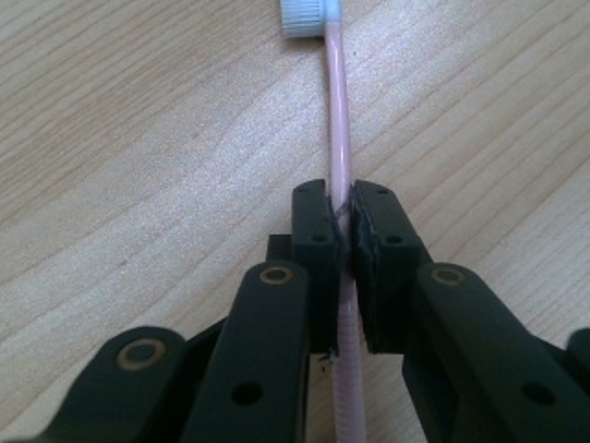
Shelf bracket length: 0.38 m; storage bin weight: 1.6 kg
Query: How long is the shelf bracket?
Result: The shelf bracket is 0.38 m long.
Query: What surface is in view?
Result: Light wood-grain surface
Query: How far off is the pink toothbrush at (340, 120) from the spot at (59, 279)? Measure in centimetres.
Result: around 8.9 centimetres
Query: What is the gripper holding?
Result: It is holding a pink toothbrush by its handle.
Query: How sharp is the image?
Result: Slightly soft and grainy
